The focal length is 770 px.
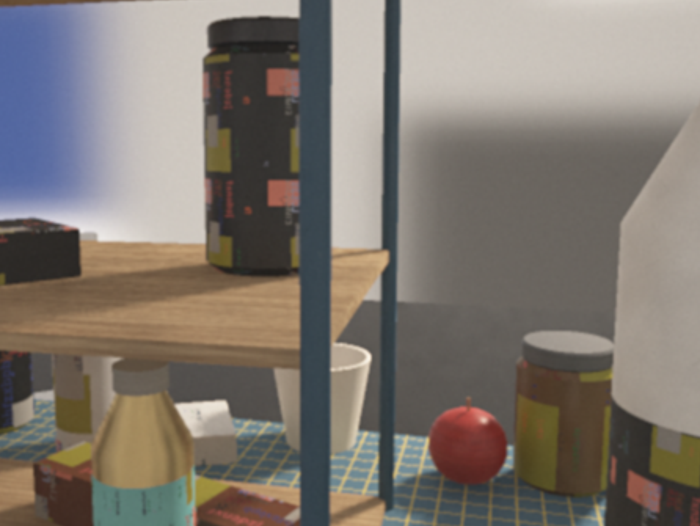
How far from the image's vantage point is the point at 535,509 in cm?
57.8

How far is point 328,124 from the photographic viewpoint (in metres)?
0.267

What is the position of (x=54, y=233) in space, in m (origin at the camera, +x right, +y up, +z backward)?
(-0.162, 0.016, -0.411)

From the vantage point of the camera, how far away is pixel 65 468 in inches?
20.20

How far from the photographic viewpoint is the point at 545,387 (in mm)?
588

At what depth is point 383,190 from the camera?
21.00 inches

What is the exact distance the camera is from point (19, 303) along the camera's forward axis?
0.354 m

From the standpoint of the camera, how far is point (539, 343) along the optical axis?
60.6 cm

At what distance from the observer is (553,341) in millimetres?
612

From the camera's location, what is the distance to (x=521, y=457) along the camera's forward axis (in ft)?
2.011

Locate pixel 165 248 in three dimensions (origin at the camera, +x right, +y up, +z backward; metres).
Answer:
(-0.131, 0.010, -0.536)
